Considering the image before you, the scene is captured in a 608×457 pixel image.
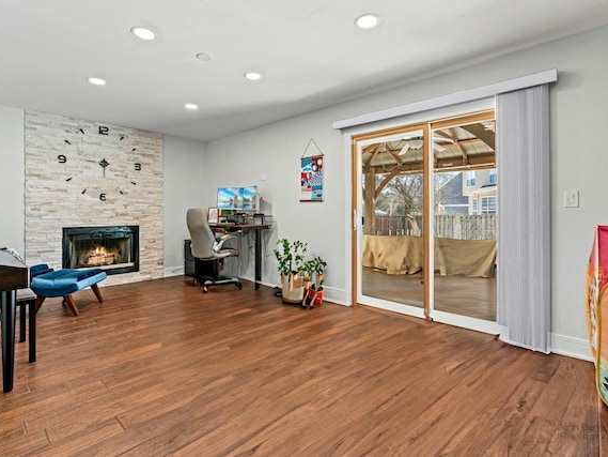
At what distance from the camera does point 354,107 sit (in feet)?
12.7

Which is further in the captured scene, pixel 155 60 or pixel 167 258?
pixel 167 258

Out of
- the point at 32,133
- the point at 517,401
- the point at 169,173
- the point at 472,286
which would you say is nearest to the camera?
the point at 517,401

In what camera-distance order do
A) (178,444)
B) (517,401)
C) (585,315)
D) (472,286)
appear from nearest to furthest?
(178,444), (517,401), (585,315), (472,286)

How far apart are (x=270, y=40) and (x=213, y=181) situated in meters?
3.81

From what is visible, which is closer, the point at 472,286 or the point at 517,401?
the point at 517,401

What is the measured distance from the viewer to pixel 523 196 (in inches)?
104

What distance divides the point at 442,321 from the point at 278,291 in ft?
6.91

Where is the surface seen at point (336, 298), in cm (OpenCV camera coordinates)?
(39, 83, 408)

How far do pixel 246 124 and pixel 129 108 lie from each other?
60.1 inches

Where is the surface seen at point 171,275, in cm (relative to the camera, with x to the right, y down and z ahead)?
(-224, 79, 574)

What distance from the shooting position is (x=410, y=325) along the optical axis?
3.20 metres

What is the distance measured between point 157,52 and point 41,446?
2688 mm

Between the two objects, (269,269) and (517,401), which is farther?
(269,269)

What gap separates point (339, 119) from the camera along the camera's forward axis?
13.1 feet

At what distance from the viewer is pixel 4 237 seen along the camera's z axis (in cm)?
420

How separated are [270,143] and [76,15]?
9.47 ft

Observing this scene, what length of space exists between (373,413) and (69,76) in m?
3.82

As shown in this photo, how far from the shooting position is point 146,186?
542 cm

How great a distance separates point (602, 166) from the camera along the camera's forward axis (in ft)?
7.81

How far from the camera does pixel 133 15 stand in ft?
7.27

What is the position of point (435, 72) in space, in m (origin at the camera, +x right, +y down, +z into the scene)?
(1.20, -1.43, 3.11)

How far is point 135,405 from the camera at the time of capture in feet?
6.15
